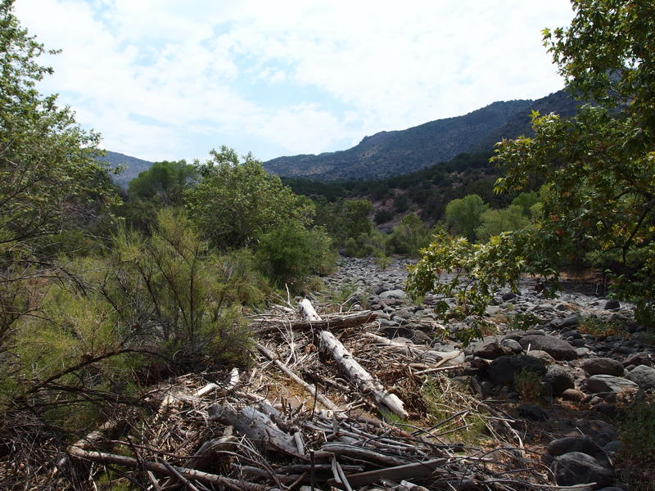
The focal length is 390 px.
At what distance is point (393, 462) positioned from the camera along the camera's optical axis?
272 centimetres

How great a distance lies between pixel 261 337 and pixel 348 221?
3302cm

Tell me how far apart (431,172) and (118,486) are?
200 ft

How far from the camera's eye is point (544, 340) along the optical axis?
678cm

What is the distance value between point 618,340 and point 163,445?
8.25 m

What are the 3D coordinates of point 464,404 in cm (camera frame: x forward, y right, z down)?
(444, 156, 182)

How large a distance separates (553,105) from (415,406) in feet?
233

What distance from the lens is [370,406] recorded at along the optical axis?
4.27 metres

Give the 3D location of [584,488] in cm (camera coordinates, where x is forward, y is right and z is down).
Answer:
(298, 196, 186)

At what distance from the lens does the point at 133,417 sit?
117 inches

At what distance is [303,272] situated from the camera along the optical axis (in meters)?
13.7

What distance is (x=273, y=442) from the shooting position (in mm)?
2887

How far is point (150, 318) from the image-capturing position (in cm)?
429

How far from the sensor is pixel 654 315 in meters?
4.52

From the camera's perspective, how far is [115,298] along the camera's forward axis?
444 cm

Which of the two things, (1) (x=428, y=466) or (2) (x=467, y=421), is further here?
(2) (x=467, y=421)

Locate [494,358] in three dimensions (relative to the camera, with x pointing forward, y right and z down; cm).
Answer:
(627, 270, 181)

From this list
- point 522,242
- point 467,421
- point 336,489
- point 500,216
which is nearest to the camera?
point 336,489

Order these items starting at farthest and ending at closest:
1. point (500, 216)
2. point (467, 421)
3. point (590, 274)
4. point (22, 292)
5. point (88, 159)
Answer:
point (500, 216) > point (590, 274) > point (88, 159) > point (467, 421) > point (22, 292)

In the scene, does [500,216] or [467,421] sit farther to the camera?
[500,216]

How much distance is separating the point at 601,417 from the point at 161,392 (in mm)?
4952

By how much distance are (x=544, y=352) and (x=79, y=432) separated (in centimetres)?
657

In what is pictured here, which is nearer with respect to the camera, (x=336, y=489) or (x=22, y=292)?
(x=336, y=489)
